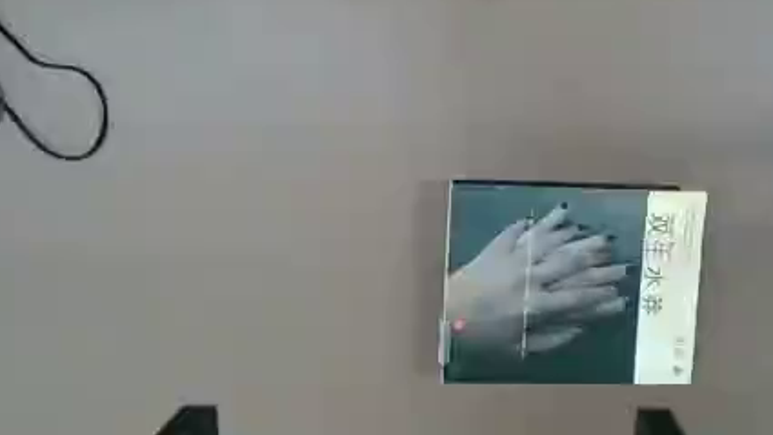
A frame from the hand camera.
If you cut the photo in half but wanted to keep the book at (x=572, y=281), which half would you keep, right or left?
right
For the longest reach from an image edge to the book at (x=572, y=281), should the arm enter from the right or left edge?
left
